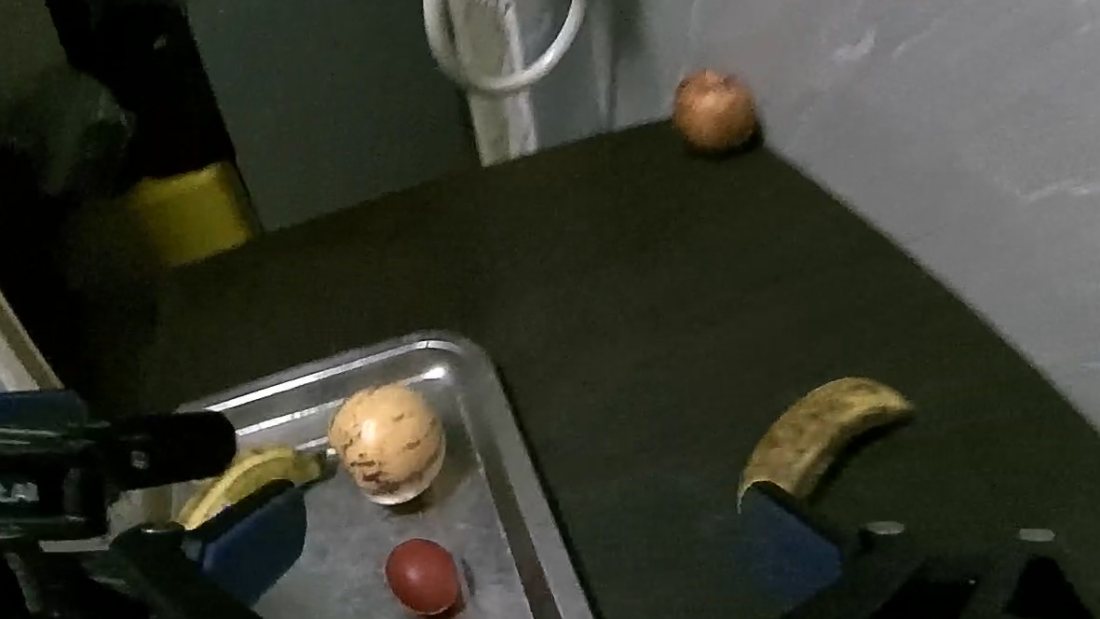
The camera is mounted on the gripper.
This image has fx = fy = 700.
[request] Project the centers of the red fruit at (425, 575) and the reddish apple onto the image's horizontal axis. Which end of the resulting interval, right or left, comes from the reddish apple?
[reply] right
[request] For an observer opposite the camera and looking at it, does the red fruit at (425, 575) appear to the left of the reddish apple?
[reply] no
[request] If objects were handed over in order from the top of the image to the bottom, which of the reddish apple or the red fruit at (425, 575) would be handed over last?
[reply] the red fruit
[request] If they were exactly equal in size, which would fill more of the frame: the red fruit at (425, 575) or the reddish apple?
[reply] the red fruit
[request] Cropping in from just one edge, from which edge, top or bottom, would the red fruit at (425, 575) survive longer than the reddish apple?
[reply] top
